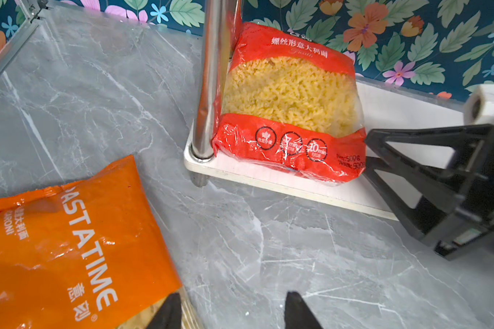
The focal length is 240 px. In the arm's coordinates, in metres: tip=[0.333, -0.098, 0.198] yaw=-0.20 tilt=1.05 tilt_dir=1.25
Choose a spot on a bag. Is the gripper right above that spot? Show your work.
Bag: pixel (291, 124)
Spot straight below the gripper: (196, 325)
Gap right in the picture ≈ 0.074 m
Gap up in the picture ≈ 0.159 m
Picture right, in the arm's axes = (cos(yaw), sin(yaw)) = (cos(-0.20), sin(-0.20)) = (0.980, -0.199)
Picture up, in the arm's axes = (-sin(yaw), cos(yaw)) = (0.199, 0.980)
Move = gap right × picture right + gap up × picture up = 0.074 × (0.980, -0.199) + 0.159 × (0.199, 0.980) = (0.104, 0.141) m
Goal = tip + move = (0.333, -0.098) + (0.104, 0.141) = (0.437, 0.043) m
Length of the move = √(0.104² + 0.141²) = 0.175 m
Lined up (within 0.02 m)? 0.175 ≥ 0.02, so no
